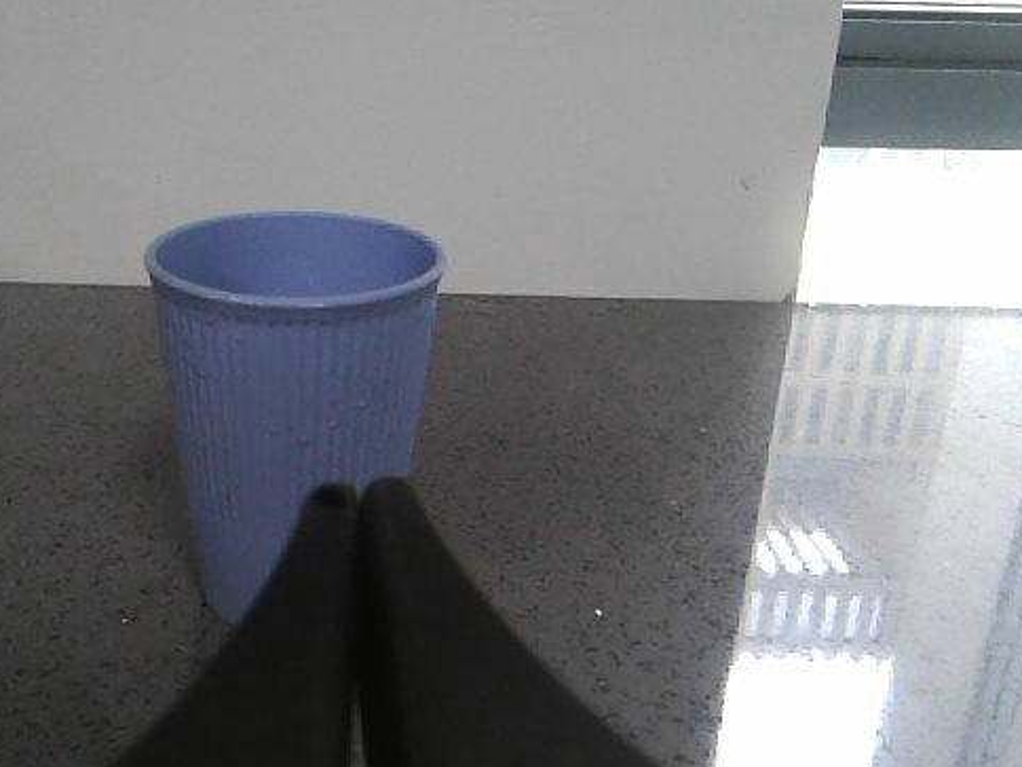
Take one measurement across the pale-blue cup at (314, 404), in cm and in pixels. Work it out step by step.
Physical size ≈ 6.7 cm
Opposite edges: (175, 428), (425, 386)
Size in pixels = √((425 − 175)² + (428 − 386)²) = 254 px
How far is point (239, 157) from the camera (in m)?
0.550
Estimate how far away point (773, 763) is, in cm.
25.7
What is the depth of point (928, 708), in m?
0.277
